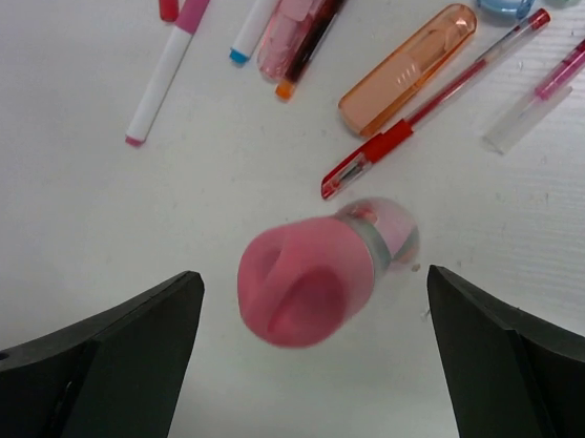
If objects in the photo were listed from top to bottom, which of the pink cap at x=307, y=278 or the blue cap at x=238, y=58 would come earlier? the blue cap
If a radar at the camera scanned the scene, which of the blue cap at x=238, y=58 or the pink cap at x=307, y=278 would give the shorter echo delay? the pink cap
